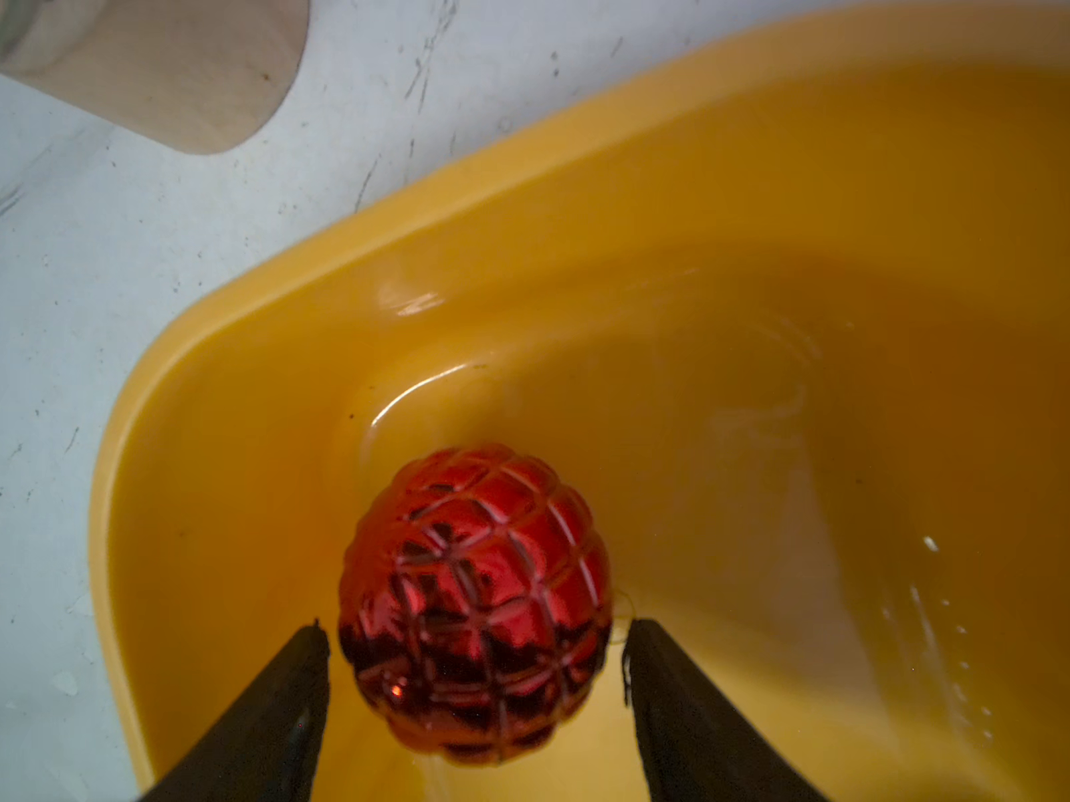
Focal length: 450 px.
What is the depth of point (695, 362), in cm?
10.7
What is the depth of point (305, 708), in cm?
8.5
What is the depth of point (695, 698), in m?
0.072
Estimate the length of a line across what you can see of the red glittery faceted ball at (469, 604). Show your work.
True size ≈ 5.1 cm
Edge pixels: (340, 604), (611, 604)
Size in pixels = 611 - 340 = 271 px
